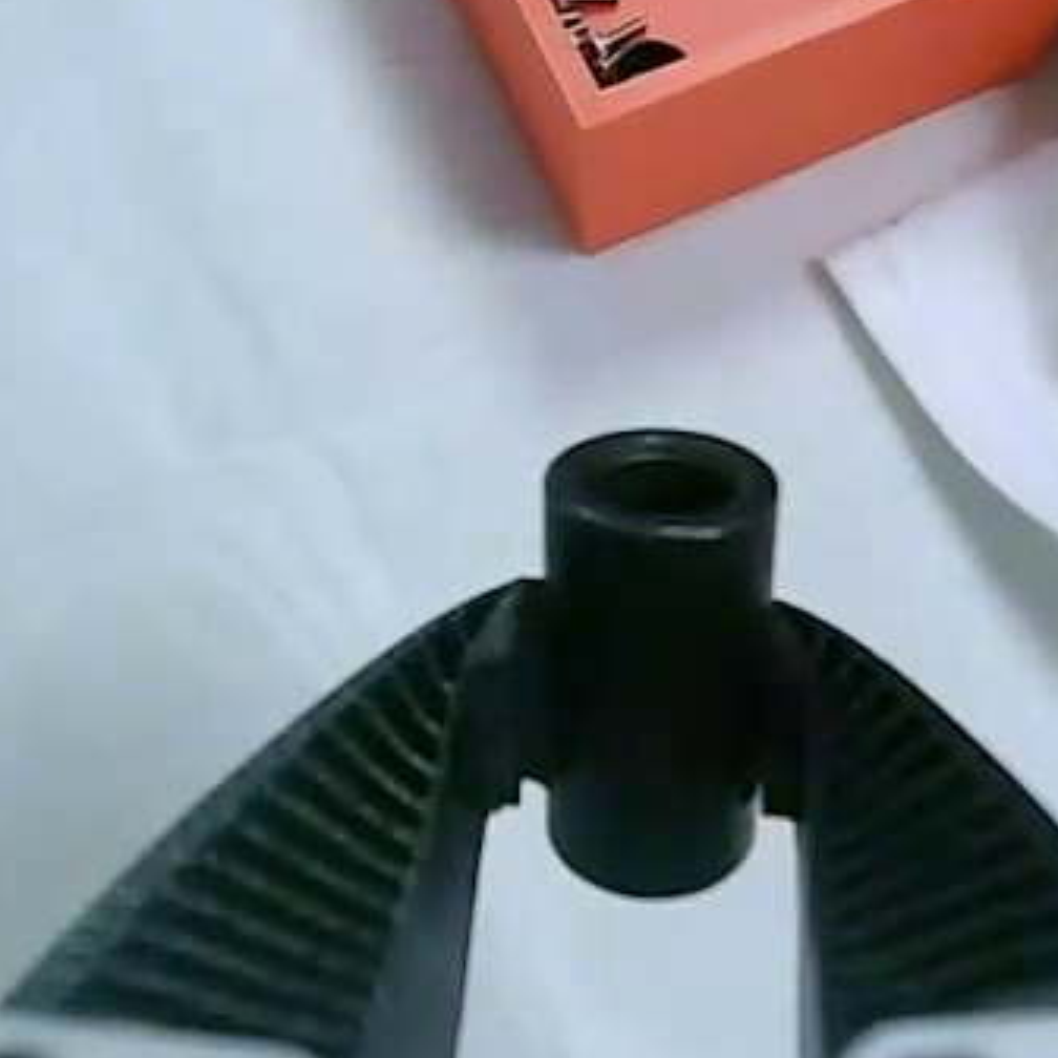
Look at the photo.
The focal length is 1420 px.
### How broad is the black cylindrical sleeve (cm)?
2.1

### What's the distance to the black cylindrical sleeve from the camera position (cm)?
11.9

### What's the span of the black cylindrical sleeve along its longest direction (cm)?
4.4

